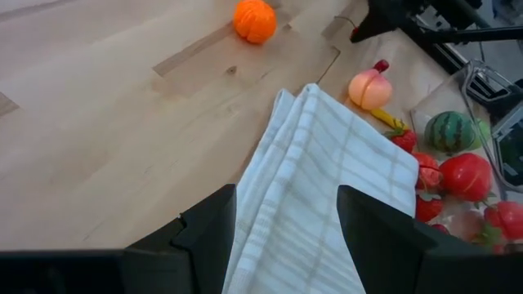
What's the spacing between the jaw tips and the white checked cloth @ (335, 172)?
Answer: Approximately 5.9in.
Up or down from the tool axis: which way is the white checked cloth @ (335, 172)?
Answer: Down.
